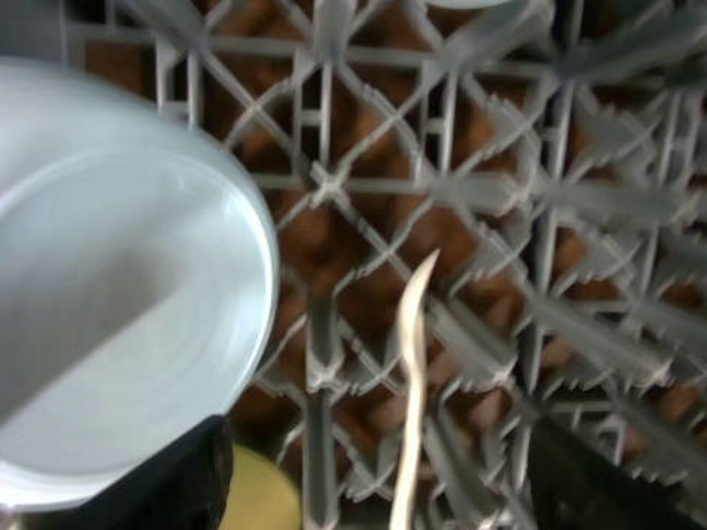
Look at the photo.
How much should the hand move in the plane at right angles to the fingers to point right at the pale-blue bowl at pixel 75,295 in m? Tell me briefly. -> It needs 0.067m to the left and 0.022m up.
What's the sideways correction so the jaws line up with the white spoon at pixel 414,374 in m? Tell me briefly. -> Approximately 0.016m to the right.
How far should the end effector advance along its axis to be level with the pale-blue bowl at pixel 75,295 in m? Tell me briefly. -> About 0.019m, forward only.
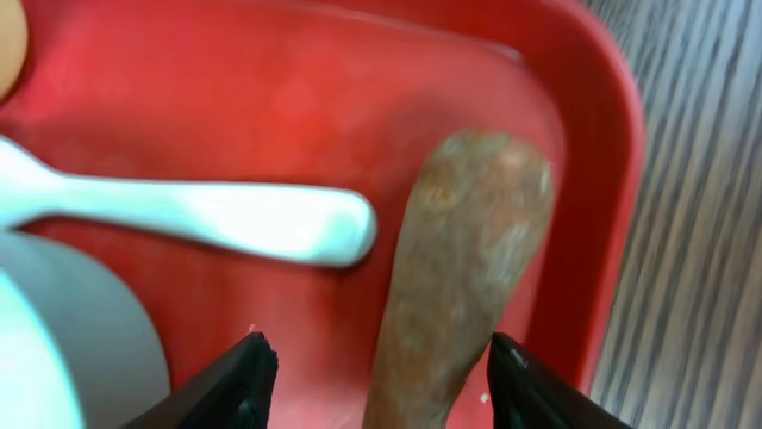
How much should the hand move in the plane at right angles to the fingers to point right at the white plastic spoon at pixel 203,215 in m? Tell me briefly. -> It needs 0.054m to the left and 0.020m up.
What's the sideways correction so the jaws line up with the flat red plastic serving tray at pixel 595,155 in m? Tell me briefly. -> Approximately 0.060m to the right.
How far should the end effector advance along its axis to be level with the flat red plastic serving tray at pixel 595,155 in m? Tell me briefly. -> About 0.032m, forward only.
